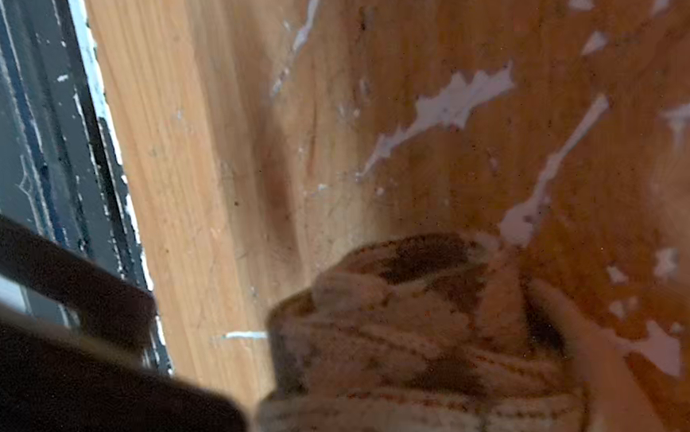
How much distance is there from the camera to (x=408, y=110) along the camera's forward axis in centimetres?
10.5

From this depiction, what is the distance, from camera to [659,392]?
8.1 centimetres

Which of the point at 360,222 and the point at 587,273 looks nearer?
the point at 587,273

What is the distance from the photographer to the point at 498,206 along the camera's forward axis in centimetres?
9.6

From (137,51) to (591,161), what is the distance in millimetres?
131

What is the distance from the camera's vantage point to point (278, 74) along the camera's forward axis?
0.419ft

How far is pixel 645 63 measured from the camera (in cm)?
7.4

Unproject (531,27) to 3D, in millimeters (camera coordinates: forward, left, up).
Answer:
(85, -30, 28)

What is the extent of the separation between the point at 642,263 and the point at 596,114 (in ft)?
0.077

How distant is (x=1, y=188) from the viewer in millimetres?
264

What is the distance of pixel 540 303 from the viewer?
0.088m

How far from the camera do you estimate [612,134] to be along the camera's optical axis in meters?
0.079

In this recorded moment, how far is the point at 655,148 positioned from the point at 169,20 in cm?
12.3

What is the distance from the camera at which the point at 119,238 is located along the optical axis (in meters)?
0.209

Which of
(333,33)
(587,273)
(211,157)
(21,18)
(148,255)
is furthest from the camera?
(21,18)

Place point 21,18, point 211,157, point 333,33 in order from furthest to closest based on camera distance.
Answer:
point 21,18 → point 211,157 → point 333,33

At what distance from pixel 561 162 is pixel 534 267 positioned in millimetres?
19

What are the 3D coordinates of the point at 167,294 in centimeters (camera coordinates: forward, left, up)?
(18.8, 5.7, -2.6)

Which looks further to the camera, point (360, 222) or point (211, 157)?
point (211, 157)

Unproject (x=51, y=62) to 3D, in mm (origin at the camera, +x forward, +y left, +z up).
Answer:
(209, 100, 48)

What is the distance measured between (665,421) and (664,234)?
31mm

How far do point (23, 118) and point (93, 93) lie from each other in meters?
0.054
